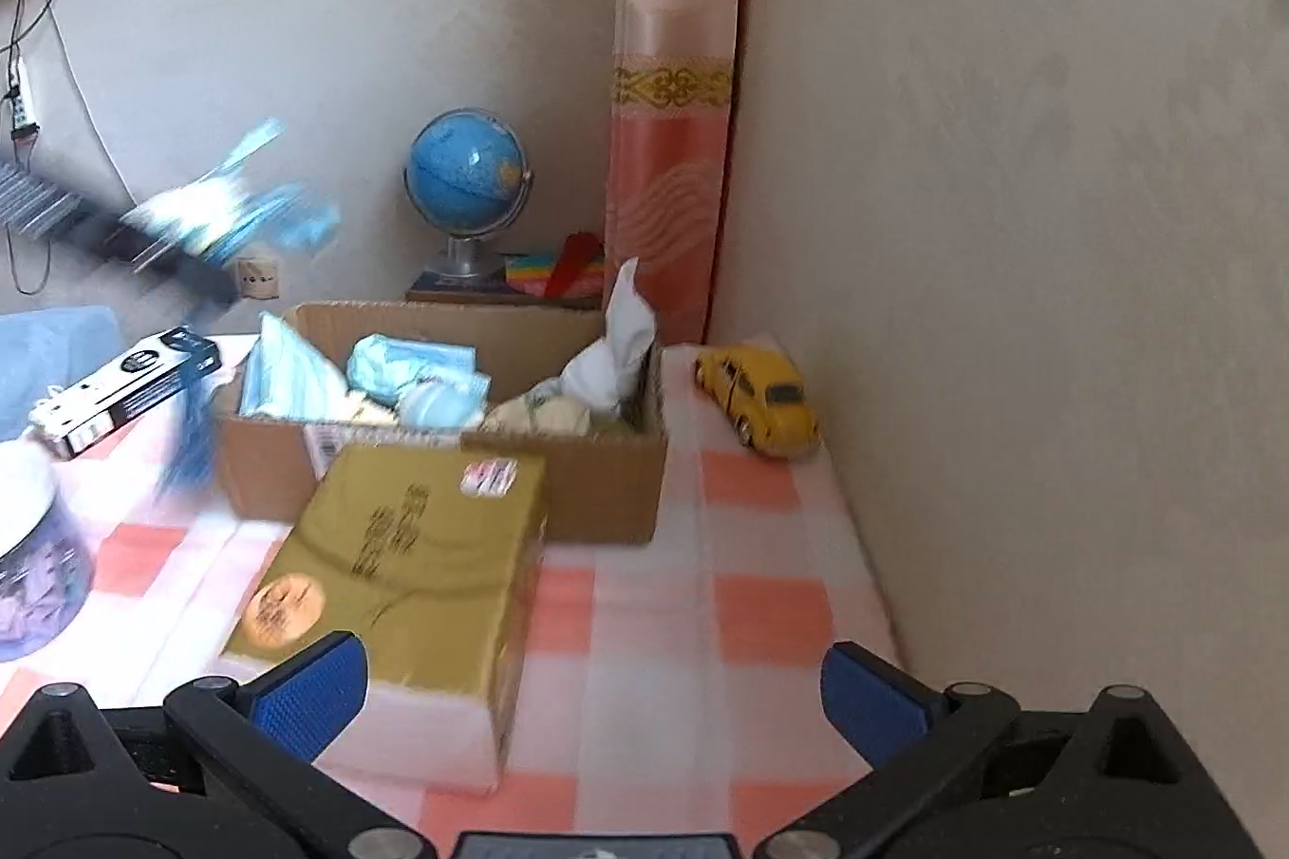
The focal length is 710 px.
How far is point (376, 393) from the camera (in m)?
0.394
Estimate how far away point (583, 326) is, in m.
0.420
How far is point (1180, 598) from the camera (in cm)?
13.4
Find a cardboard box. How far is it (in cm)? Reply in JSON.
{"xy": [602, 481], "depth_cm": 32.4}
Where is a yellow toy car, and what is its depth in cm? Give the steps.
Position in the image: (760, 391)
Edge pixels: (730, 421), (797, 370)
Apparent size = sqrt((797 - 730)^2 + (421 - 370)^2) = 84 px
Real size ≈ 5.3 cm
Distance = focal length * real size / apparent size = 710 * 5.3 / 84 = 44.8 cm
